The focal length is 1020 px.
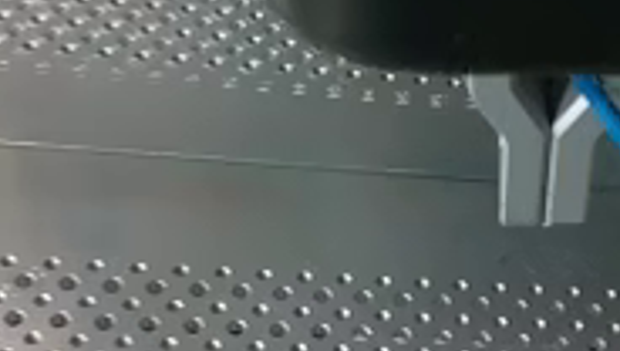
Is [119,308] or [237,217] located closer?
[119,308]

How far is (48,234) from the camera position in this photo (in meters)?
0.53

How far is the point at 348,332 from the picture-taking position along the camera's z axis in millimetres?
507

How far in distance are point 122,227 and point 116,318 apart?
51mm

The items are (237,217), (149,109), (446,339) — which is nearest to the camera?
(446,339)

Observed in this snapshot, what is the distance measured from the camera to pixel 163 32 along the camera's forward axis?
0.62m

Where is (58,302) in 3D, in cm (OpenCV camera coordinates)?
(-11.6, 5.9, 51.1)

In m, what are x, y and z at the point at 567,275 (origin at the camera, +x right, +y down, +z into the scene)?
(0.135, 0.053, 0.530)

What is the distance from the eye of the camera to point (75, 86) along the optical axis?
1.934 ft

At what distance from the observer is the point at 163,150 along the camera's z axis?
1.857 feet

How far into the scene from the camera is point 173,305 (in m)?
0.51

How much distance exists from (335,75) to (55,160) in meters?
0.16

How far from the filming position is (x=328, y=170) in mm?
564

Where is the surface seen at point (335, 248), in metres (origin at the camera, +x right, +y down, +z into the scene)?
(0.013, 0.037, 0.534)

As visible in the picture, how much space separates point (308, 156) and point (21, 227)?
147mm

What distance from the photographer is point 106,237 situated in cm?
53.2

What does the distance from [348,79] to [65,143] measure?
159mm

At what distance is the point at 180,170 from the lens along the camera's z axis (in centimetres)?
55.8

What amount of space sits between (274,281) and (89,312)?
0.09 m

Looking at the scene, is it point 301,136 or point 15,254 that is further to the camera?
point 301,136

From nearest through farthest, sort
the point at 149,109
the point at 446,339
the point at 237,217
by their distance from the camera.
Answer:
1. the point at 446,339
2. the point at 237,217
3. the point at 149,109

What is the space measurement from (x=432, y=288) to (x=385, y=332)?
0.116 feet

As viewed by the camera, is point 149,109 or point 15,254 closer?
point 15,254
